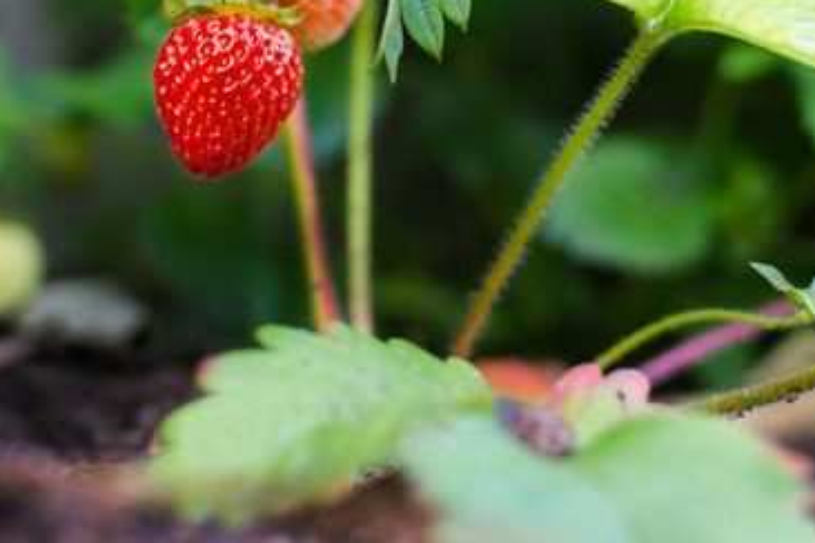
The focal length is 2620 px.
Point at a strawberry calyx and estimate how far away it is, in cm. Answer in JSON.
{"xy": [221, 5], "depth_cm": 33.1}
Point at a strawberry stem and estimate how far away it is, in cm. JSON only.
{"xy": [359, 161], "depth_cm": 39.5}
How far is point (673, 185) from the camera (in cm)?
48.1
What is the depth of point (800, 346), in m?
0.448
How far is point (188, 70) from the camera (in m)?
0.327
